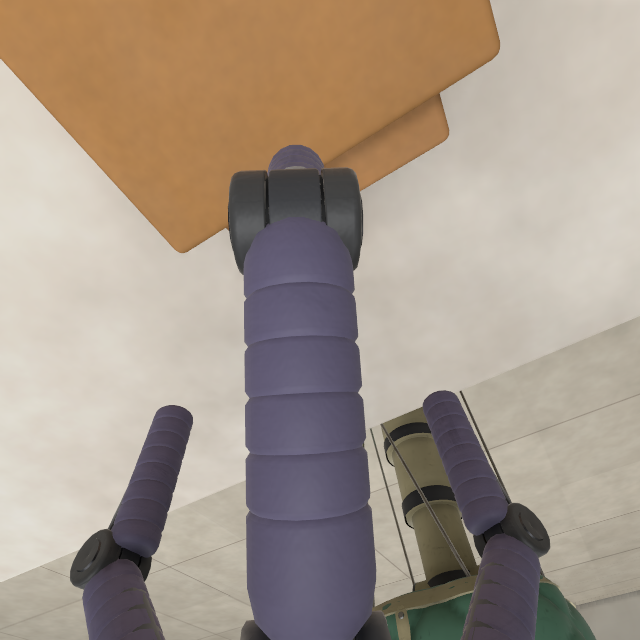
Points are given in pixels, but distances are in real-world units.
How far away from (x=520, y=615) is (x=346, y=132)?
146mm

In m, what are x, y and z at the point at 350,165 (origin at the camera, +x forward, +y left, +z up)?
(0.157, -0.012, 0.062)

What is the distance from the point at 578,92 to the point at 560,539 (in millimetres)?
3251

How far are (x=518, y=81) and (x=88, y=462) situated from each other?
0.483 metres

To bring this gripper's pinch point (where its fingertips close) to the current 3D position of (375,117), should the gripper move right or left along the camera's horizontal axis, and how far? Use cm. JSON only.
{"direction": "right", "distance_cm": 2.4}

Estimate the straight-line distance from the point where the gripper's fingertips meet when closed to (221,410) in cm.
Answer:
26.1

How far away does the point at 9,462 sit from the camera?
394mm

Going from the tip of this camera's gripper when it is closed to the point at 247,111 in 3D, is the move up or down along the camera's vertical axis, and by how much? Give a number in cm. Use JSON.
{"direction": "up", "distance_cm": 8.1}

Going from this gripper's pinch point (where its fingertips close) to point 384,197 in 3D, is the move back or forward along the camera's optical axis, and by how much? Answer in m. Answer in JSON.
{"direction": "forward", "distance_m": 0.123}

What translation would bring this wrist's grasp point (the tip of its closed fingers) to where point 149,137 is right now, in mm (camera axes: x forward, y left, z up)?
(4, 55, 73)

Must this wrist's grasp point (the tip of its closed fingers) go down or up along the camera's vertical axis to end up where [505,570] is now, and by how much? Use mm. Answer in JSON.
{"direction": "down", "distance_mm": 52}

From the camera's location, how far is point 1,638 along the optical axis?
10.298 ft

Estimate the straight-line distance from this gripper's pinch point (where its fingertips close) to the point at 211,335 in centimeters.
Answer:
19.9

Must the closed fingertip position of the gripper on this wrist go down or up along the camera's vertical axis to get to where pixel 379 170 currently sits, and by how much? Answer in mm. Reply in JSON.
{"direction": "up", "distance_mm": 71}

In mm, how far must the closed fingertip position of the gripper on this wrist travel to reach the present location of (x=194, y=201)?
72

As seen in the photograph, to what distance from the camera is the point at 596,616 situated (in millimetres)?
3302

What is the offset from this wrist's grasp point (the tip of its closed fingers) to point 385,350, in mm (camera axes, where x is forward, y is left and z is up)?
(201, -61, -16)

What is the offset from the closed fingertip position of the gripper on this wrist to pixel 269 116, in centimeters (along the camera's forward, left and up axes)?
(0.2, 1.3, 8.0)

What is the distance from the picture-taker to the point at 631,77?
22.2cm

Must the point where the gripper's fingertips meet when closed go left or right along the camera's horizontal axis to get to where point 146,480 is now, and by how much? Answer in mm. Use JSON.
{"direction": "left", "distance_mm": 48}
